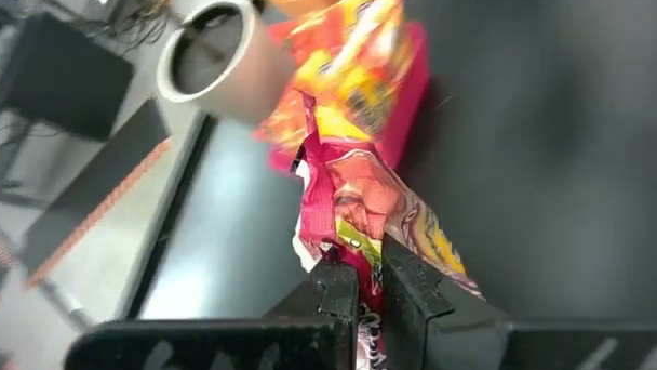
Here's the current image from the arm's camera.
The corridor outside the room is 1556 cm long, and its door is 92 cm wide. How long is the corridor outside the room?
The corridor is 1556 cm long.

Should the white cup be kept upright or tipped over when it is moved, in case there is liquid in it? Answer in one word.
Upright

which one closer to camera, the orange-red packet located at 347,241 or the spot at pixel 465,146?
The orange-red packet located at 347,241

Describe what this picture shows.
A black gripper holds a colourful wrapper above a dark tabletop, with a white cup and another bright packet nearby.

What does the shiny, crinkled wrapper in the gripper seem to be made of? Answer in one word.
Plastic

